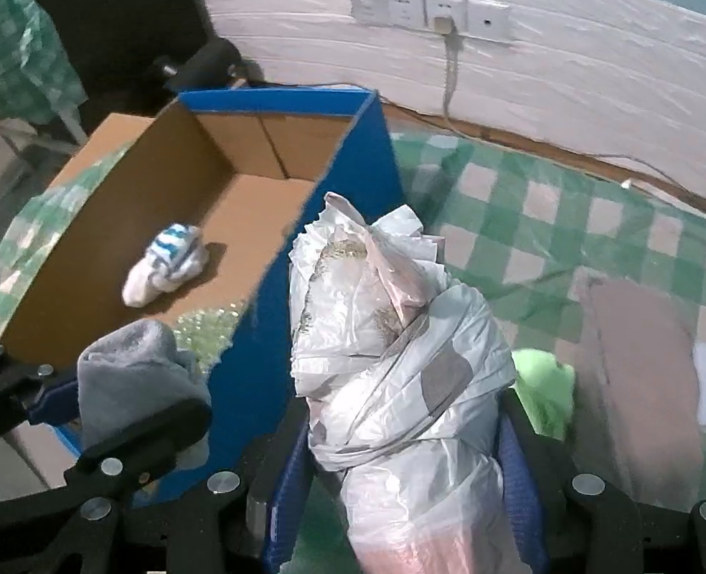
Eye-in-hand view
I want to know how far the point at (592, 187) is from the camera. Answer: Around 13.3 inches.
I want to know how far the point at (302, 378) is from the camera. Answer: Around 4.1 inches.
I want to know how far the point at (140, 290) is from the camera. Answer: Around 14.4 inches.
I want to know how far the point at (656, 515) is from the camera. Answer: Around 2.5 inches.
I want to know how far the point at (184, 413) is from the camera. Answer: Around 5.5 inches.
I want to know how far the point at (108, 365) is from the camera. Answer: Around 5.2 inches.
